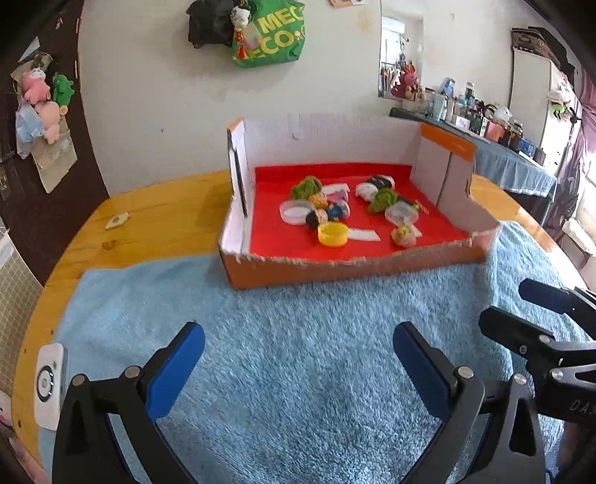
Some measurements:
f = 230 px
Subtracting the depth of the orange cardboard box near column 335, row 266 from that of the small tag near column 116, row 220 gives six inches.
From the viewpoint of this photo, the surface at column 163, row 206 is thirteen inches away.
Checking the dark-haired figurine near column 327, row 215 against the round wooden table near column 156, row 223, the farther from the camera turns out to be the round wooden table.
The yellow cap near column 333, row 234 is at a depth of nine inches.
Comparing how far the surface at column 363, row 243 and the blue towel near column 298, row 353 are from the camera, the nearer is the blue towel near column 298, row 353.
